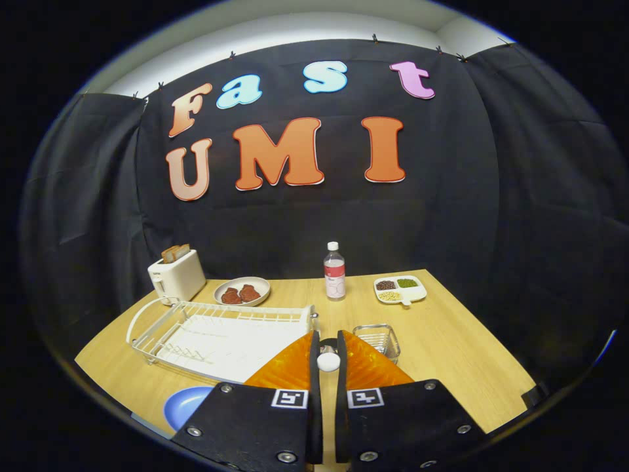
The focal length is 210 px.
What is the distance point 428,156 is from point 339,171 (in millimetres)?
351

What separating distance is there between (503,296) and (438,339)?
1.855 feet

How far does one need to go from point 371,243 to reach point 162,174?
3.406 ft

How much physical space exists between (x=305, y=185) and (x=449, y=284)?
74.6 centimetres

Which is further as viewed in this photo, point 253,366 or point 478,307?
point 478,307

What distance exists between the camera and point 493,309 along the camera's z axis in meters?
0.64

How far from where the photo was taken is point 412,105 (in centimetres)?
62.1

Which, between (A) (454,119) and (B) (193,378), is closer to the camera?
(B) (193,378)

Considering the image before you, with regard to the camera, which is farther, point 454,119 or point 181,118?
point 181,118

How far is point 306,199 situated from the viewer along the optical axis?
77.0cm

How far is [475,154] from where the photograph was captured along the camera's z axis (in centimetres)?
60.6

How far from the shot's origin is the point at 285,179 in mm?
761

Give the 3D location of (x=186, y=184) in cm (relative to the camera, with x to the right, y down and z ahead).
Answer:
(-57.7, -27.0, 81.7)

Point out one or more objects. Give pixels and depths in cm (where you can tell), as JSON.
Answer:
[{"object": "blue plate", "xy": [184, 406]}, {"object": "white dish rack", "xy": [215, 334], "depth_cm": 43.5}, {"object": "divided dish", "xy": [400, 289], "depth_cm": 57.3}, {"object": "bottle", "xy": [334, 271], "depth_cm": 56.3}, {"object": "toaster", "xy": [176, 275], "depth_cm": 56.6}, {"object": "bench", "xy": [464, 354], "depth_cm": 28.4}]

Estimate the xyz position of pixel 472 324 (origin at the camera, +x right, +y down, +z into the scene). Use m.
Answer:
(0.375, 0.240, 0.365)

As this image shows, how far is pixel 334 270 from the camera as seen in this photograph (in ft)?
1.84

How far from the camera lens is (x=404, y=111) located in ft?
2.08

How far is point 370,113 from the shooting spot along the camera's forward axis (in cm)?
65.6
